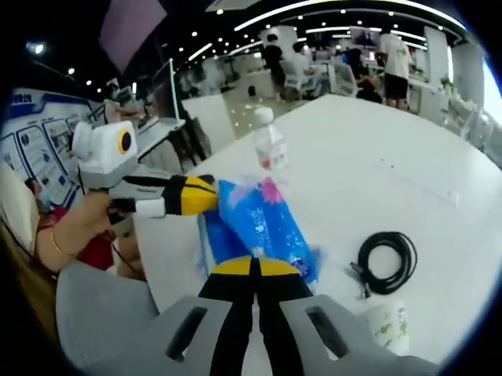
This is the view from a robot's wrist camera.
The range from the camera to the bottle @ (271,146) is 0.289 m.
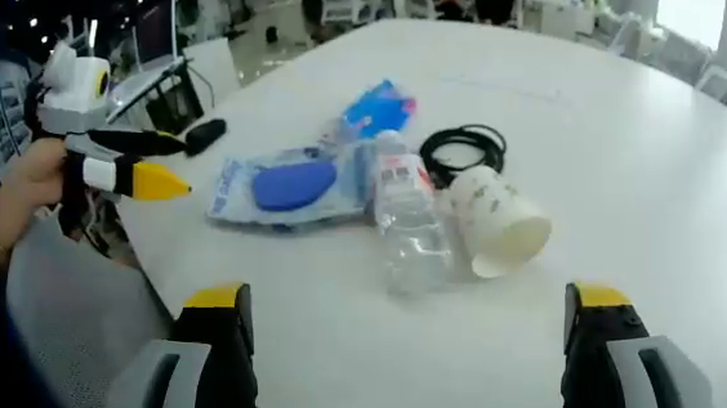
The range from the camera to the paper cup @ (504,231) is 0.176 m.
